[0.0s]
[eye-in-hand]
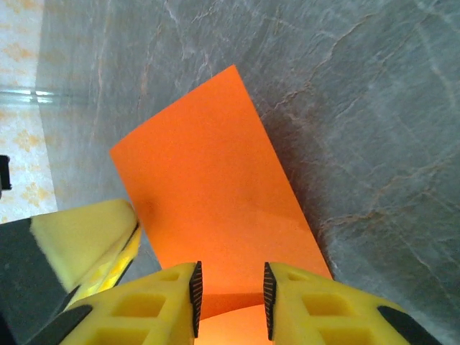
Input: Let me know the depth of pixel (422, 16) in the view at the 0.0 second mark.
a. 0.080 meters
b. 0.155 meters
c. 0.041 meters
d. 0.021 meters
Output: a
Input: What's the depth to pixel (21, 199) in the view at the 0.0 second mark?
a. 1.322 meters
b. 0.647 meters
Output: b
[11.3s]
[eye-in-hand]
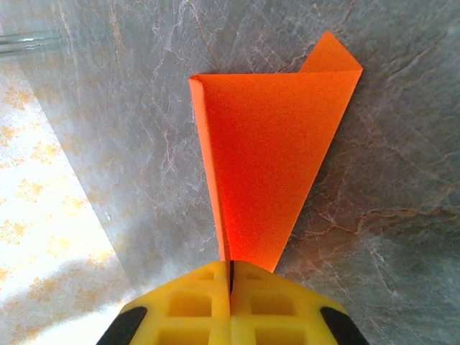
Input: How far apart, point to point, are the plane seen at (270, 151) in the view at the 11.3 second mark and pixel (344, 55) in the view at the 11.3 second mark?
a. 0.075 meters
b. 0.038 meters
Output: b
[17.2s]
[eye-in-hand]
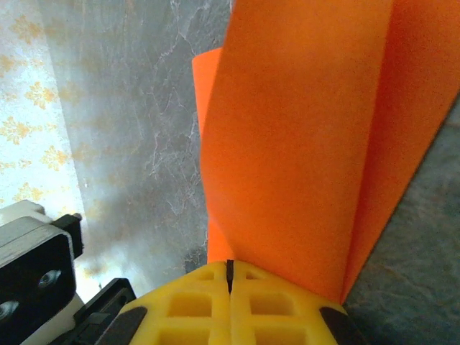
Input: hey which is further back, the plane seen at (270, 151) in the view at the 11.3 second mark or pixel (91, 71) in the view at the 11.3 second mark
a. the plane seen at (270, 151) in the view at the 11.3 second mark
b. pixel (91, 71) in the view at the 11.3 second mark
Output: b
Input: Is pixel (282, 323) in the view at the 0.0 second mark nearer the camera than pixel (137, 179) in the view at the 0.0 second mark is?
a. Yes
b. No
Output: a
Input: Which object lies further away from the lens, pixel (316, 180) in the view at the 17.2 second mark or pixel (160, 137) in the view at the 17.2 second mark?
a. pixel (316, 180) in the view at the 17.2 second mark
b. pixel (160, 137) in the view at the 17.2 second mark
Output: b
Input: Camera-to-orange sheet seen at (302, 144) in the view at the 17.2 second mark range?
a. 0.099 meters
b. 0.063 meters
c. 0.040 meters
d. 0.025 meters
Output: b
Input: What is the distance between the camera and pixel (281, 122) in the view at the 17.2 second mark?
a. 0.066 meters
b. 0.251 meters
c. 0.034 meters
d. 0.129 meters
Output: a
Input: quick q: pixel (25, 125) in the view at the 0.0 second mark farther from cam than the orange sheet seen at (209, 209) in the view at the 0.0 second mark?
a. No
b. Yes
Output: b
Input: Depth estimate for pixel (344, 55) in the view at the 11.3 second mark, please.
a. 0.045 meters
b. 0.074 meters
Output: b
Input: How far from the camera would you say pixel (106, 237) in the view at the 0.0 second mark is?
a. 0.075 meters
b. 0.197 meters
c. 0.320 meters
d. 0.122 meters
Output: d
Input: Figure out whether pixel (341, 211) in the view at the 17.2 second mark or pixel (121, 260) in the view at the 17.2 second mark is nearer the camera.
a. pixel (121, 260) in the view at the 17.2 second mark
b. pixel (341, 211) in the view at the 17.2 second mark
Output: b
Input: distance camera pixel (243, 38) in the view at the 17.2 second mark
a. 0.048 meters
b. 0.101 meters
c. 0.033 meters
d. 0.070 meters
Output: d
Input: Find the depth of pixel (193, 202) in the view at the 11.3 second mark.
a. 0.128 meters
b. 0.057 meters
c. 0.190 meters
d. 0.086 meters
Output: c
